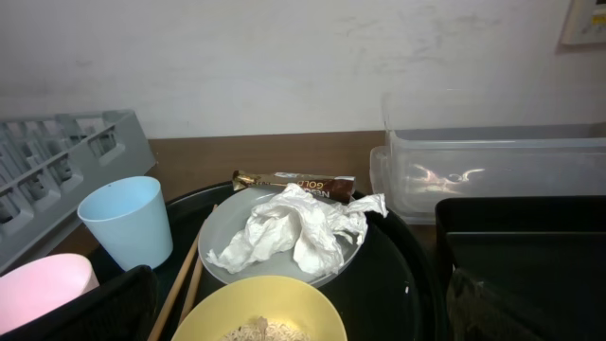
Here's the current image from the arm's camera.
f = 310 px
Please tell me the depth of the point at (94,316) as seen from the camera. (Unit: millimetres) 68 mm.
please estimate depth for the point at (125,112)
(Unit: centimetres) 53.1 cm.
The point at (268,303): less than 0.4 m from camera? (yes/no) Yes.
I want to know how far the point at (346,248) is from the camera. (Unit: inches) 12.8 in.
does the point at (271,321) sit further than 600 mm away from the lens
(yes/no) No.
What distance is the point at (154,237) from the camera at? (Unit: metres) 0.320 m.
